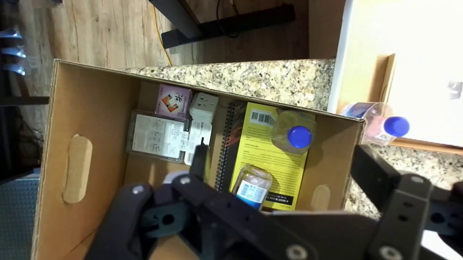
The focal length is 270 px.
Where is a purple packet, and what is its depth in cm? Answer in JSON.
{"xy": [174, 101], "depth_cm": 51.6}
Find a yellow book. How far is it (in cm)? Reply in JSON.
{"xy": [253, 144], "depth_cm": 54.1}
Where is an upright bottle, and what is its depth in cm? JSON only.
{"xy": [294, 131], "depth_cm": 35.2}
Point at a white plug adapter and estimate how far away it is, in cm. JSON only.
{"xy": [204, 108], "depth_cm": 52.4}
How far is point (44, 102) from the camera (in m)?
1.26
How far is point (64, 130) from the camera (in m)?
0.36
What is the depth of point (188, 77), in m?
0.58
